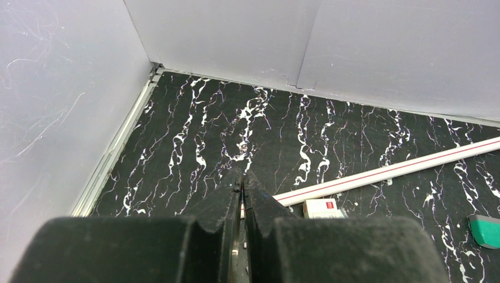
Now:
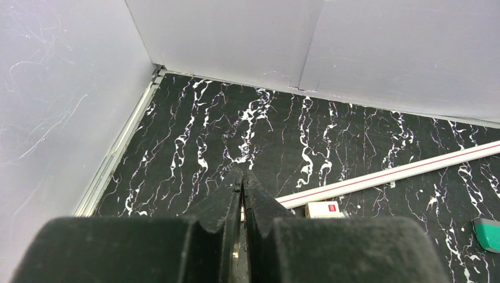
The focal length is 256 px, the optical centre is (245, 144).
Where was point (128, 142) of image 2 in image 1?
[126, 141]
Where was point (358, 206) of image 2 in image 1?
[356, 203]
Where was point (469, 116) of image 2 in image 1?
[465, 114]
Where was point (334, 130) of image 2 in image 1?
[331, 128]
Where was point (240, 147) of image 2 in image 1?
[238, 145]
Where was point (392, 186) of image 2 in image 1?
[389, 183]
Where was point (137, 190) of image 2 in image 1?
[135, 188]
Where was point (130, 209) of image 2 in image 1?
[128, 207]
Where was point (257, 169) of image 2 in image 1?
[255, 167]
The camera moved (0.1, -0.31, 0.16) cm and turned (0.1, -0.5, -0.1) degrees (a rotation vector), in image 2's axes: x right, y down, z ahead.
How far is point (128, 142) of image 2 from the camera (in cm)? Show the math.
Same point in image 1: (126, 141)
Lens distortion: small
Corrected for the turn = (126, 141) rotated by (-0.1, 0.5, 0.1) degrees = (129, 141)
Shift in x = 129 - 128 = 1 px, too small to triangulate
Estimated depth ≈ 56.5 cm
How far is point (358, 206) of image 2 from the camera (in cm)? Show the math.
Same point in image 1: (356, 203)
Lens distortion: small
Corrected for the turn = (356, 203) rotated by (-0.1, 0.5, 0.1) degrees = (359, 204)
Shift in y = 204 - 206 = -2 px, too small to triangulate
Estimated depth ≈ 48.9 cm
